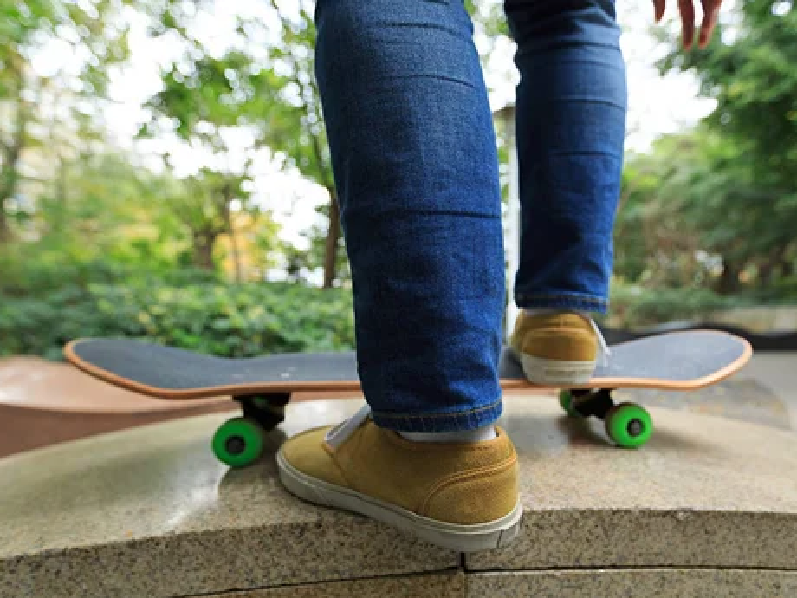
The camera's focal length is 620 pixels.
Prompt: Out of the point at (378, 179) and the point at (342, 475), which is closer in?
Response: The point at (378, 179) is closer.

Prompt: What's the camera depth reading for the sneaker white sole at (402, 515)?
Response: Approximately 23.7 inches.

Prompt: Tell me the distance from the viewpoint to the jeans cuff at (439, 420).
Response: The jeans cuff at (439, 420) sits about 21.9 inches away.

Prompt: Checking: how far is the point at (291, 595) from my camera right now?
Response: The camera is 25.6 inches from the point at (291, 595).

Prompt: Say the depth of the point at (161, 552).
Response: 24.7 inches, roughly.

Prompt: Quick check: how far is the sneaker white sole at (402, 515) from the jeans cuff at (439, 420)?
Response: They're about 4.5 inches apart.

